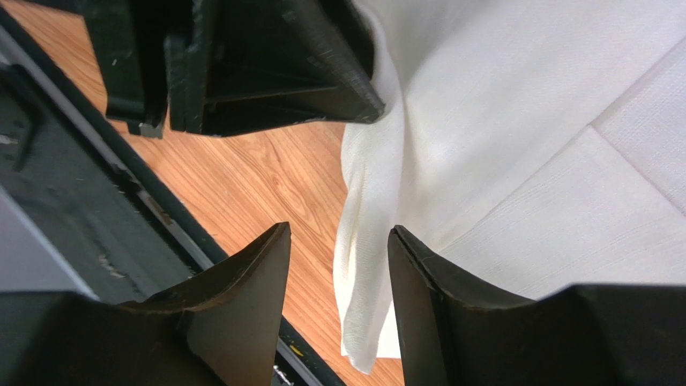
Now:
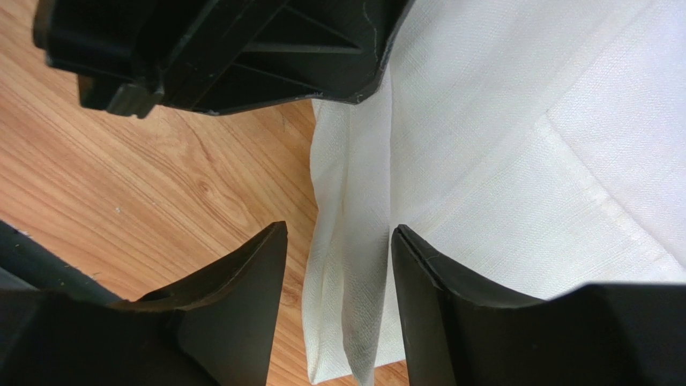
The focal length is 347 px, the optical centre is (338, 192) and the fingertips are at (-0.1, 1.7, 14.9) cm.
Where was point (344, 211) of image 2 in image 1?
[359, 211]
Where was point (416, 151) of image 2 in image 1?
[434, 160]
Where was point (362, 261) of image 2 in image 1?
[373, 256]
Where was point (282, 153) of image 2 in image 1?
[329, 159]
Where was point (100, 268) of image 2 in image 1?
[217, 231]
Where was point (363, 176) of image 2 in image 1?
[376, 182]
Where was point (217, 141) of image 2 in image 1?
[284, 147]
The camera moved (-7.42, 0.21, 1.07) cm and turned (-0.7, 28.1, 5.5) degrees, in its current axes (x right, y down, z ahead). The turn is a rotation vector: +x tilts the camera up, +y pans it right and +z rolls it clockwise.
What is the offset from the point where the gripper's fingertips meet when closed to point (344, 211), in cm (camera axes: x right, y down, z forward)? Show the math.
Same point in image 1: (359, 211)
Lens distortion: small
Corrected for the turn = (359, 211) rotated by (0.7, -28.1, -5.5) degrees = (181, 215)
Shift in x = 181 − 344 = -163 px
Pixels from centre = 181 − 338 = -157 px
Depth = (focal length × move right − pixels from centre × move ahead) / shift = (347 × (-7.42) − (-157) × 1.07) / (-163) = (-2574.74 − (-167.99)) / (-163) = -2406.75 / (-163) = 14.8 cm
Right of the camera = (x − centre x) × depth / focal length = (344 − 338) × 14.8 / 347 = 0.3 cm
Down from the camera = (y − centre y) × depth / focal length = (211 − 192) × 14.8 / 347 = 0.8 cm
From the fingertips = (right, down, depth) − fingertips = (0.3, 0.8, 14.8) − (-0.1, 1.7, 14.9) = (0.4, -0.9, -0.1) cm
Would closing now pinch that exact spot? maybe
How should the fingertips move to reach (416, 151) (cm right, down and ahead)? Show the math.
Same point in image 1: (434, 160)
Lens distortion: small
Corrected for the turn = (434, 160) rotated by (0.7, -28.1, -5.5) degrees = (257, 155)
Shift in x = 257 − 416 = -159 px
Pixels from centre = 257 − 338 = -81 px
Depth = (focal length × move right − pixels from centre × move ahead) / shift = (347 × (-7.42) − (-81) × 1.07) / (-159) = (-2574.74 − (-86.67)) / (-159) = -2488.07 / (-159) = 15.6 cm
Right of the camera = (x − centre x) × depth / focal length = (416 − 338) × 15.6 / 347 = 3.5 cm
Down from the camera = (y − centre y) × depth / focal length = (151 − 192) × 15.6 / 347 = -1.8 cm
From the fingertips = (right, down, depth) − fingertips = (3.5, -1.8, 15.6) − (-0.1, 1.7, 14.9) = (3.6, -3.5, 0.7) cm
Would closing now pinch that exact spot? no
